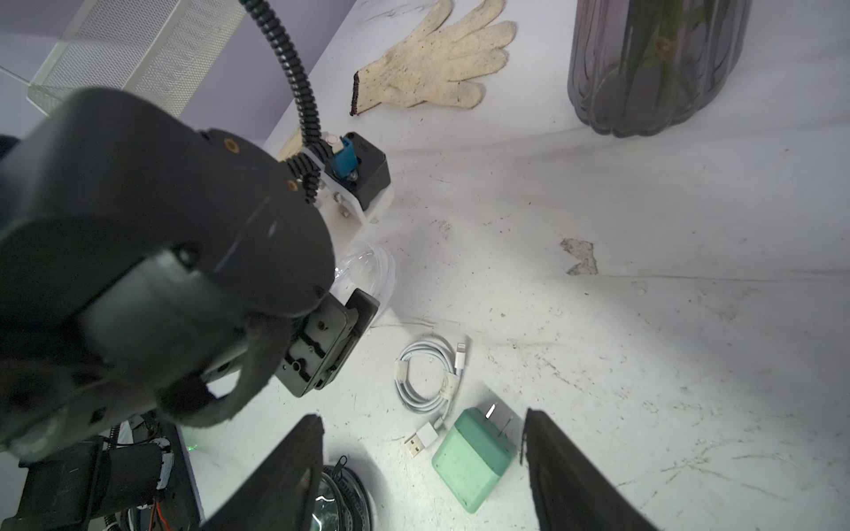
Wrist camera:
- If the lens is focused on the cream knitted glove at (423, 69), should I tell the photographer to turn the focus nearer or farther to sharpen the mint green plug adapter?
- Nearer
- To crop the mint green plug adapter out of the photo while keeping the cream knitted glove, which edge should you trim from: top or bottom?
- Bottom
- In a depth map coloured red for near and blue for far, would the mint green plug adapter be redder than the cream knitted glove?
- Yes
